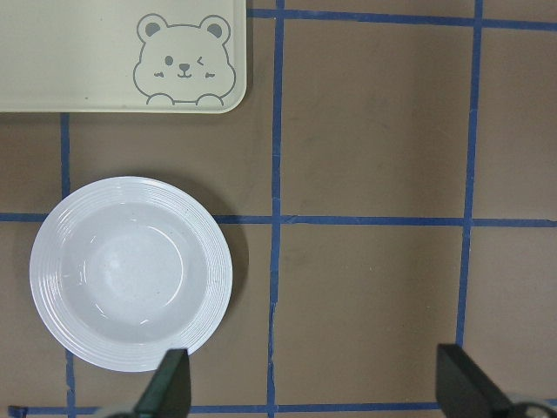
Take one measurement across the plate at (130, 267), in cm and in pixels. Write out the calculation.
Physical size ≈ 22.3 cm
Edge pixels: (38, 312), (221, 234)
Size in pixels = √((221 − 38)² + (312 − 234)²) = 199 px
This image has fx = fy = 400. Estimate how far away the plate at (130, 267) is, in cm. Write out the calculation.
Distance from the camera = focal length × physical size ÷ size in pixels = 400 × 22.3 ÷ 199 = 44.8 cm
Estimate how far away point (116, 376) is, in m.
0.498
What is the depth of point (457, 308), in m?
0.514
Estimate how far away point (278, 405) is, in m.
0.512
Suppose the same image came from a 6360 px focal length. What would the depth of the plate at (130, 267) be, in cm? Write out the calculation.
Distance from the camera = focal length × physical size ÷ size in pixels = 6360 × 22.3 ÷ 199 = 712.7 cm
